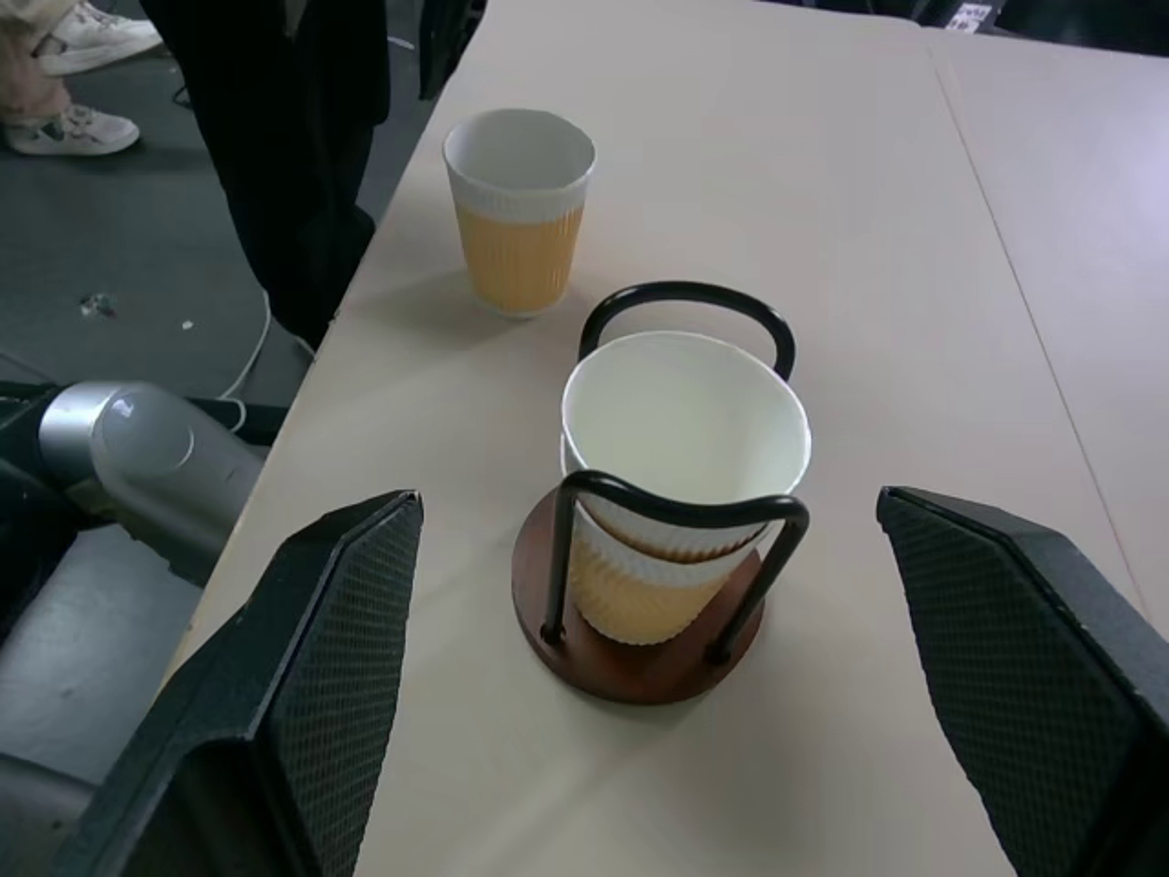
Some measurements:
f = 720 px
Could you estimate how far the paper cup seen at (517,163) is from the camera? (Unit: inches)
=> 14.6 inches
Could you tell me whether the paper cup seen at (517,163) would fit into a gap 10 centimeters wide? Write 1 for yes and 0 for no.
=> 1
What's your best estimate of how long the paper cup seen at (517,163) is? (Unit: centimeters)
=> 10.4 centimeters
